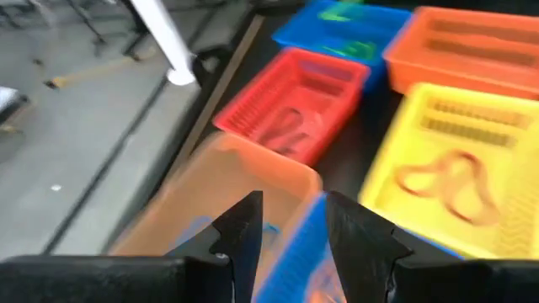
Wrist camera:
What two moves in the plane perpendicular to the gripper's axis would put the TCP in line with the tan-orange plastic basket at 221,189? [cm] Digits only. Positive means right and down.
(-6.9, 9.1)

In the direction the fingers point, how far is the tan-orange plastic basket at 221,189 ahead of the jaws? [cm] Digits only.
18.6

